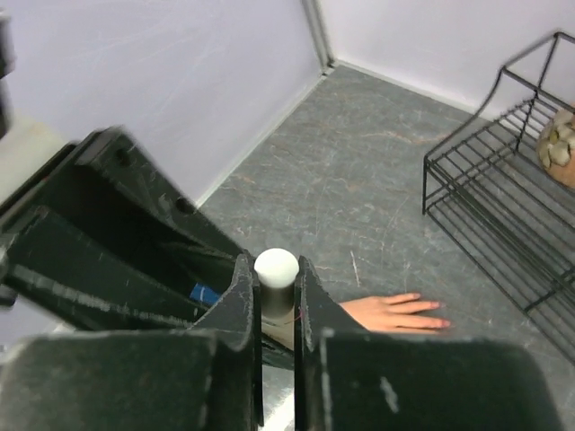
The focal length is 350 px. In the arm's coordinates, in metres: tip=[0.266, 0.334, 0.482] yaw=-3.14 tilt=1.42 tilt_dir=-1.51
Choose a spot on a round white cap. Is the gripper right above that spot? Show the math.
Round white cap: pixel (276, 267)
Spot straight below the gripper: (383, 382)
Error right in the picture ≈ 0.007 m (measured parallel to the ground, though from here the point appears left of the landing spot)
Error up in the picture ≈ -0.011 m (measured parallel to the ground, though from here the point appears above the landing spot)
Picture right, in the arm's axes = (cos(yaw), sin(yaw)) = (cos(-3.14), sin(-3.14)) = (-1.000, -0.002)
Picture up, in the arm's axes = (-sin(yaw), cos(yaw)) = (0.002, -1.000)
Move = error right × picture right + error up × picture up = 0.007 × (-1.000, -0.002) + (-0.011) × (0.002, -1.000) = (-0.007, 0.011) m
Goal = tip + move = (0.266, 0.334) + (-0.007, 0.011) = (0.259, 0.345) m
Length of the move = √((-0.007)² + 0.011²) = 0.013 m
Lined up (within 0.02 m)? 0.013 < 0.02, so yes
